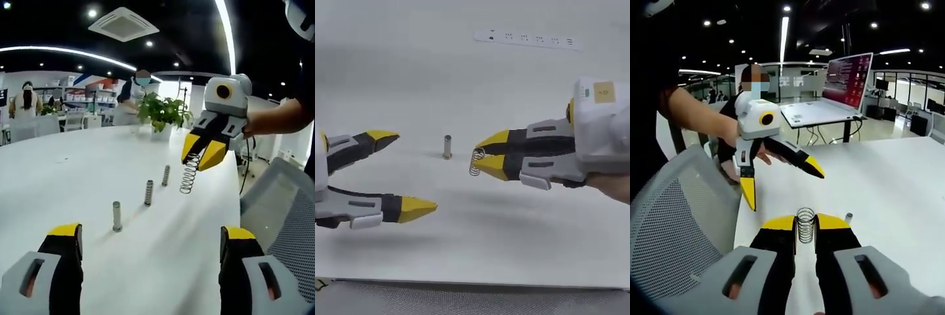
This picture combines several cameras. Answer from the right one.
How much greater is the camera distance to pixel (790, 71) than to pixel (711, 239)? Measure in centimeters. Answer in a sentence.

Along the optical axis, pixel (790, 71) is offset behind pixel (711, 239) by 488.1 centimetres.

What's the distance from my viewpoint to pixel (814, 52)? Measure in centimeters. Answer in a sentence.

The estimated depth of pixel (814, 52) from the camera is 399.7 centimetres.

How far apart are pixel (701, 157) and pixel (790, 71) in real space, point to point? Measure in centimeters. Answer in a sentence.

The estimated distance from pixel (790, 71) to pixel (701, 157) is 601.3 centimetres.

Checking: how far is pixel (711, 239) from pixel (832, 164)? Measure in centimeters. Answer in a sentence.

A straight line from pixel (711, 239) to pixel (832, 164) would be 40.2 centimetres long.

Less than 20 centimetres from the camera: is that where pixel (832, 164) is? (yes/no)

no

